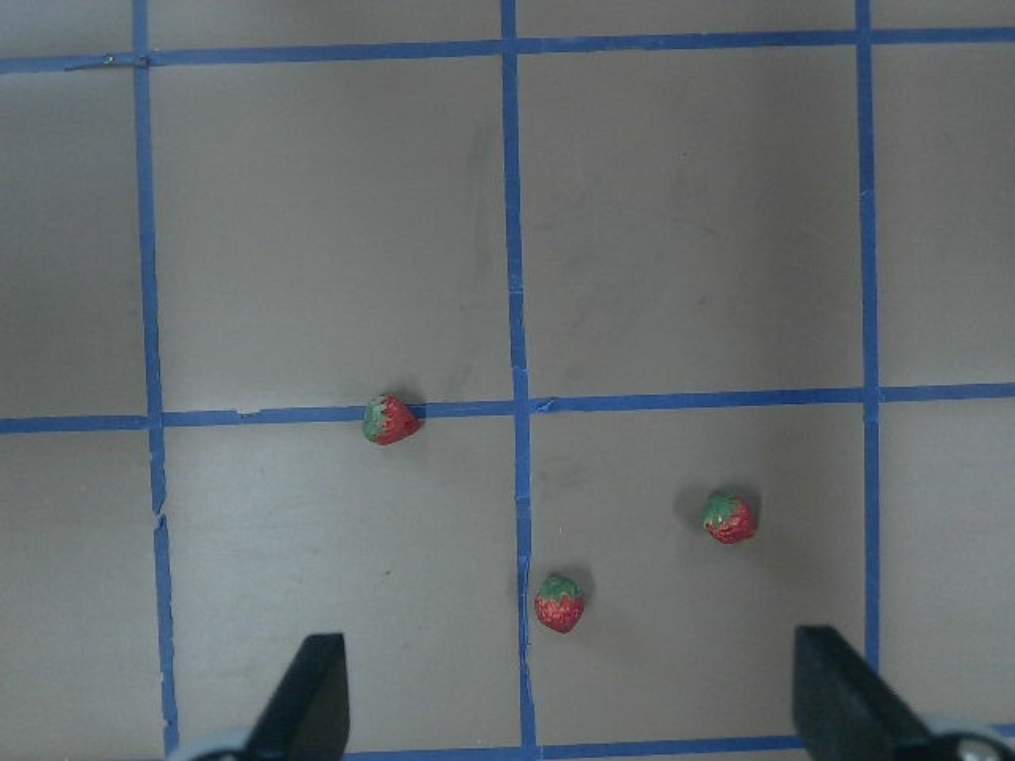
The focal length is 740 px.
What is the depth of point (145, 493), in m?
0.491
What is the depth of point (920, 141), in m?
0.488
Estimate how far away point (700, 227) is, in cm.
48.9
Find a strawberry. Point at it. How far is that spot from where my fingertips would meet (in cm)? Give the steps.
Where the fingertips would meet: at (565, 647), depth ≈ 16.0 cm
Strawberry: at (559, 601), depth ≈ 47.5 cm
Ahead = object depth - fingertip depth = 47.5 - 16.0 = 31.5 cm
Right of the fingertips ≈ 2.0 cm
Down from the fingertips ≈ 8.4 cm
Total distance = √(ahead² + right² + down²) = √(31.5² + 2.0² + 8.4²) = 32.7 cm
